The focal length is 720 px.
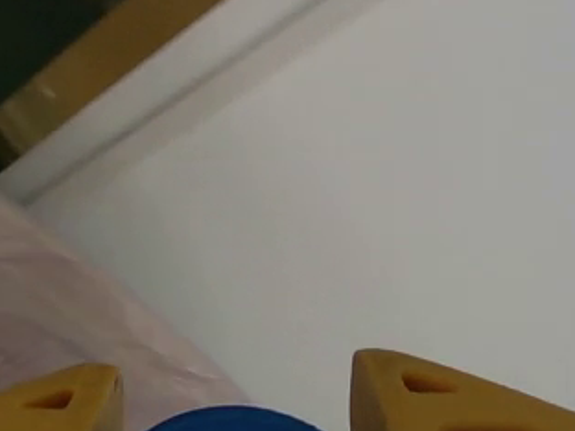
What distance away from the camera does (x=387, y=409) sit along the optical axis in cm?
8.0

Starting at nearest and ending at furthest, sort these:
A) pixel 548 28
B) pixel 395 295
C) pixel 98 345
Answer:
1. pixel 98 345
2. pixel 548 28
3. pixel 395 295

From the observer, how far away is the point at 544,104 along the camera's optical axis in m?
0.479

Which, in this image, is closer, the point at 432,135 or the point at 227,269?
the point at 432,135

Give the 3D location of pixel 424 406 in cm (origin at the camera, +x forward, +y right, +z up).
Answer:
(8.0, 1.4, -2.0)

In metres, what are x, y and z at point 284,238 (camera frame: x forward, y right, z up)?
(0.588, -0.003, -0.017)

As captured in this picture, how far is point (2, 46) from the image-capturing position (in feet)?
5.386

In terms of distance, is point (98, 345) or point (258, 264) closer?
point (98, 345)

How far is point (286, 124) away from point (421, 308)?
0.588 ft

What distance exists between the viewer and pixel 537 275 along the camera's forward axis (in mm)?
541

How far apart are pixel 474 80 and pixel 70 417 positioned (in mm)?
447

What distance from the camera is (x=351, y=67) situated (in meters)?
0.503

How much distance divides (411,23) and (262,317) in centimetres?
28.5

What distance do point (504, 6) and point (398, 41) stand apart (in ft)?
0.230

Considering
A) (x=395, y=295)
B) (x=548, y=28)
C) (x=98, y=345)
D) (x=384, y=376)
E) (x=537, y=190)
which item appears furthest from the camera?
(x=395, y=295)

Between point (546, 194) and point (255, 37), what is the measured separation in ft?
0.752

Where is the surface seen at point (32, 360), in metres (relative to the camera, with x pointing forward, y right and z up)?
(0.266, -0.095, -0.053)

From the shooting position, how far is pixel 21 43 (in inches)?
66.88

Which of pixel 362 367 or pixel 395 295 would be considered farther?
pixel 395 295

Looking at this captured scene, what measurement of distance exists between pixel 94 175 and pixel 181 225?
0.287ft

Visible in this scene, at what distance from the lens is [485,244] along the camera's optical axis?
540 millimetres

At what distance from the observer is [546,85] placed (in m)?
0.473

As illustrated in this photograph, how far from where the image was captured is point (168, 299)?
0.653m
